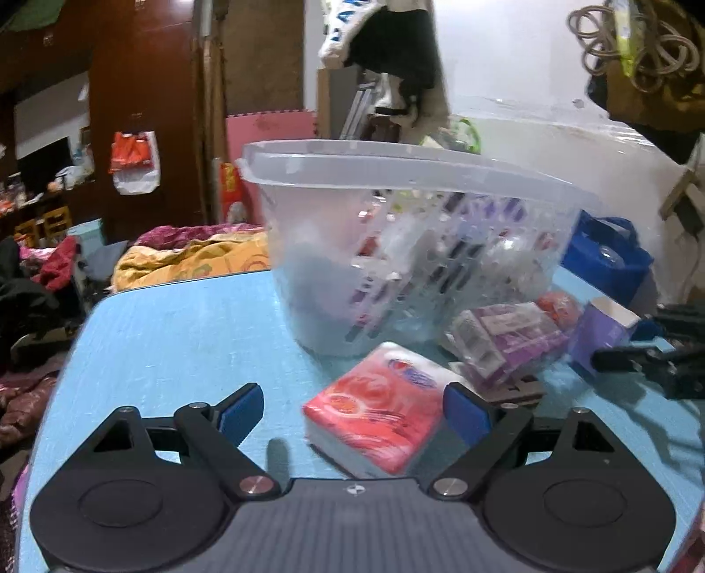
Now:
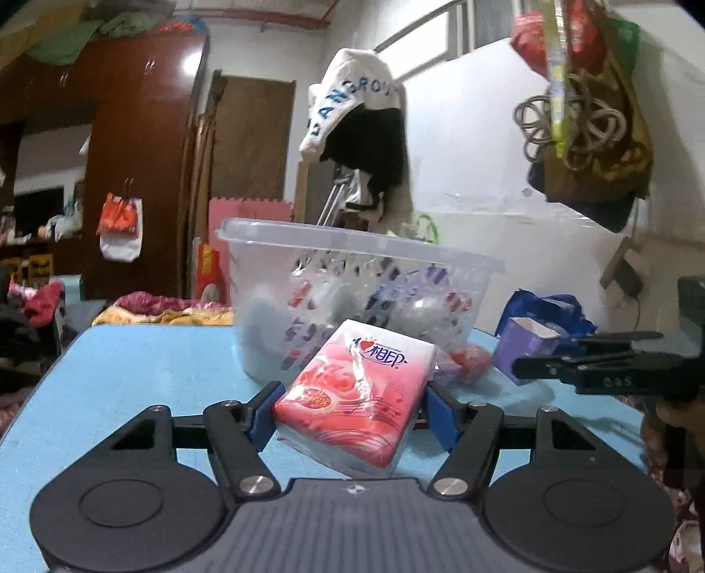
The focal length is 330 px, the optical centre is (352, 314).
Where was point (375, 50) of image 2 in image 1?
out of view
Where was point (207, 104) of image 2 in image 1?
[210, 25]
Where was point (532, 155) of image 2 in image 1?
[592, 67]
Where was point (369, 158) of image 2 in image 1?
[397, 61]
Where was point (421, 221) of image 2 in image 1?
[460, 126]
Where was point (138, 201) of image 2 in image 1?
[149, 133]
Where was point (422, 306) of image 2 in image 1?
[512, 250]
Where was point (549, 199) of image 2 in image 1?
[611, 117]
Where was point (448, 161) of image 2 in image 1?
[486, 65]
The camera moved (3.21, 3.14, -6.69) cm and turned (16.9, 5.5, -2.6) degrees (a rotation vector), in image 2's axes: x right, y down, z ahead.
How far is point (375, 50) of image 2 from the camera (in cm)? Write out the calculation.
Match in image 1: out of view, so can't triangulate
Estimated depth ≈ 125.0 cm
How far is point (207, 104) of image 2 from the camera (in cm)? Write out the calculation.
Match in image 1: (210, 25)
Lens distortion: too large to triangulate
Estimated depth ≈ 222.1 cm
